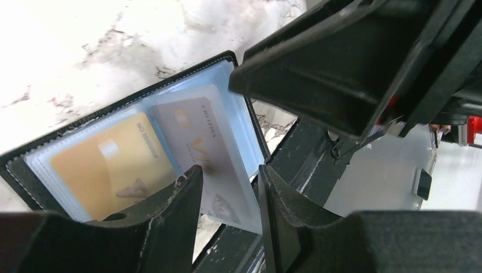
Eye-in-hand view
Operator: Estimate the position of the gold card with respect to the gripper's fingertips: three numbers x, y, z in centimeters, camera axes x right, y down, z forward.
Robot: (-6.6, -0.2, -0.9)
